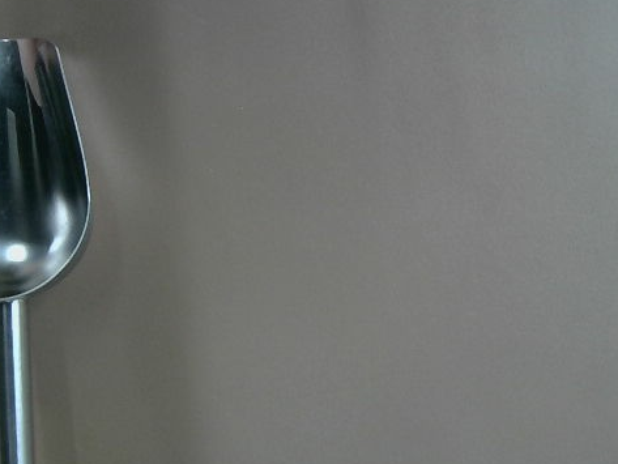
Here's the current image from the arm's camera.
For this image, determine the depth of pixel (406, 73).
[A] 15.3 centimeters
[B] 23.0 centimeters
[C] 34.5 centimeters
[C]
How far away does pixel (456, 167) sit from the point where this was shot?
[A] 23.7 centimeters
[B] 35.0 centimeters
[B]
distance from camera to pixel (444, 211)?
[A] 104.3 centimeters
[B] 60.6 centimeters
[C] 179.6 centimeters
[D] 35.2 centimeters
[D]
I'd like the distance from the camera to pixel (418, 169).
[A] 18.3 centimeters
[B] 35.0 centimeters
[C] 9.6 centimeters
[B]
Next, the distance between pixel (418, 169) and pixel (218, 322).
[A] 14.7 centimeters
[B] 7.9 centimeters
[A]
